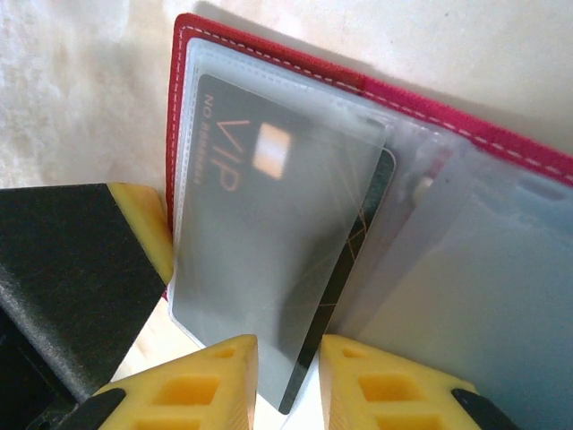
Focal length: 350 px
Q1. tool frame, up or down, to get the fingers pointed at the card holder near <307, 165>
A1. up

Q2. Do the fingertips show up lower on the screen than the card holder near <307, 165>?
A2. yes

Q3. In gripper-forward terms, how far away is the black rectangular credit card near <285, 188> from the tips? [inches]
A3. 0.5 inches

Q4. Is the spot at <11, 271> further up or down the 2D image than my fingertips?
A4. up

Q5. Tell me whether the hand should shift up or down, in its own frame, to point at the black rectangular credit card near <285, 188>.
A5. up

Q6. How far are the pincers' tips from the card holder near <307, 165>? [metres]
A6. 0.049 metres

